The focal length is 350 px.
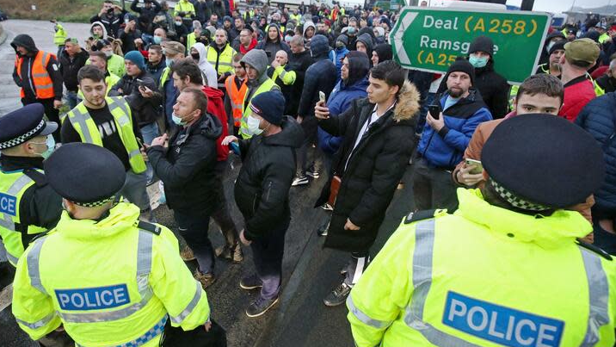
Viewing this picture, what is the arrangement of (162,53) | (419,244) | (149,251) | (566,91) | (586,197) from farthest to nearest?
(162,53) → (566,91) → (149,251) → (419,244) → (586,197)

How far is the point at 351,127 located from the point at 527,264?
7.09 ft

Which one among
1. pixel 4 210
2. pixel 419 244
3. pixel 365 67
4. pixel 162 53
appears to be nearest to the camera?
pixel 419 244

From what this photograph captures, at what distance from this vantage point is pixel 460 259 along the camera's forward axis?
1225 mm

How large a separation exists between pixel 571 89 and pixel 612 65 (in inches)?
28.0

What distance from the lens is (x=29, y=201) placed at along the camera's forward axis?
2308mm

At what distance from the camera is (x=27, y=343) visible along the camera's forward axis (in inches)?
112

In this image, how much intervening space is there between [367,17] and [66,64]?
51.6 feet

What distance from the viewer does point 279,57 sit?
611 centimetres

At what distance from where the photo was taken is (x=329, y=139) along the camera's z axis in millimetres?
4125

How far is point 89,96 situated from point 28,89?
11.0 feet

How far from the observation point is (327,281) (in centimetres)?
360

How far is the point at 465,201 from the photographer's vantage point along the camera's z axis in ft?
4.17

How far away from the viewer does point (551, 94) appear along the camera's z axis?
7.68 ft

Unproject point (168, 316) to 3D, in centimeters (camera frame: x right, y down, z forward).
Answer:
(-75, 77, 189)

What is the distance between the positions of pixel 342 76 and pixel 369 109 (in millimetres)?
1147

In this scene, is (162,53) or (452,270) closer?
(452,270)

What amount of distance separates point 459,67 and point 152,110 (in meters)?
3.93

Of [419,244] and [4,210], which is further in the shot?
[4,210]

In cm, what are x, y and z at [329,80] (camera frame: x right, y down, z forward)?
(32, -136, 517)

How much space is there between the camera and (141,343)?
177 centimetres

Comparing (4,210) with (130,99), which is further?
(130,99)

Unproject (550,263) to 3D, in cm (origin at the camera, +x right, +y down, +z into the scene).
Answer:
(80, 30, 117)
